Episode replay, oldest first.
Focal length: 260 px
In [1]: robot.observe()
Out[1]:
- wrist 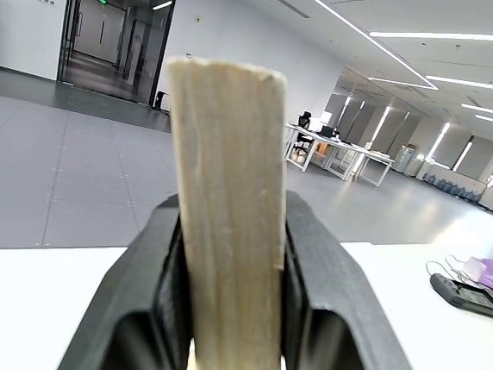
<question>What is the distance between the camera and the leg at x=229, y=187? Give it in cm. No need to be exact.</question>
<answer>6 cm</answer>
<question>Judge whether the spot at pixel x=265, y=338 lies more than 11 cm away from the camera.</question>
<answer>No</answer>
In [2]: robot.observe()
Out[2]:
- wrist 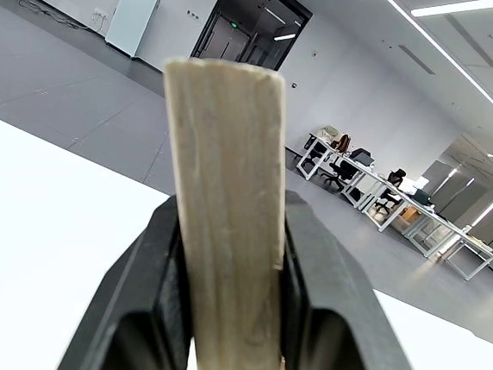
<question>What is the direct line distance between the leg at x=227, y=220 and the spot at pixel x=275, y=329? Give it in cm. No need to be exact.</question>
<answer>3 cm</answer>
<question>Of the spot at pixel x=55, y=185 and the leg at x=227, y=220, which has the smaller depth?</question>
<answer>The leg at x=227, y=220</answer>
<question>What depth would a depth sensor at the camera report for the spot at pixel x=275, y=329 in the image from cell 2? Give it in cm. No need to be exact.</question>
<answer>7 cm</answer>
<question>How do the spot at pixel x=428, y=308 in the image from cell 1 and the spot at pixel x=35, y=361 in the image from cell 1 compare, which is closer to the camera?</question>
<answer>The spot at pixel x=35, y=361 in the image from cell 1</answer>
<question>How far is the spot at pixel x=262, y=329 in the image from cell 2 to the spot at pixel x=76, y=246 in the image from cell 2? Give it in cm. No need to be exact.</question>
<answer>27 cm</answer>
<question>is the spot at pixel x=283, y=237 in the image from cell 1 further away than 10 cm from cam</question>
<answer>No</answer>
